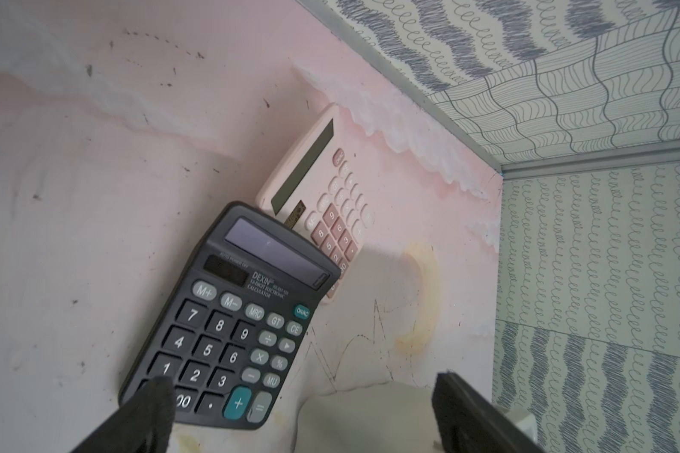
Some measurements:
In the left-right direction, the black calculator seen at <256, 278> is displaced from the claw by 4 cm left.
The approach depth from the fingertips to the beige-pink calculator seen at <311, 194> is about 18 cm.
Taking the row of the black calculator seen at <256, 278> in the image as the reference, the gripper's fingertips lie below it.
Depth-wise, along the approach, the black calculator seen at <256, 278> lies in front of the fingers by 12 cm.
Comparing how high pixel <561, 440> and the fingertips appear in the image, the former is lower.
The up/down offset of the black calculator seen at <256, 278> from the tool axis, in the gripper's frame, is 4 cm down.
